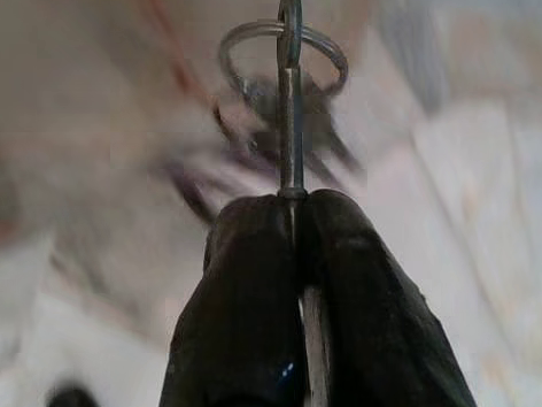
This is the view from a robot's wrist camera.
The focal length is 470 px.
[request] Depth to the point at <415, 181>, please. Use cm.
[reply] 69.4 centimetres
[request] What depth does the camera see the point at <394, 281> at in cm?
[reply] 6.7 centimetres
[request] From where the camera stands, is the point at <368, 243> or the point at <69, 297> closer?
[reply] the point at <368, 243>
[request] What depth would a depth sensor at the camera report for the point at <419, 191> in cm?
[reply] 69.2 centimetres
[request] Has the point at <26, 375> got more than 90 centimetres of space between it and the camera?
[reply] no
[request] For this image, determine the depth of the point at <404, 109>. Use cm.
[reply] 71.0 centimetres
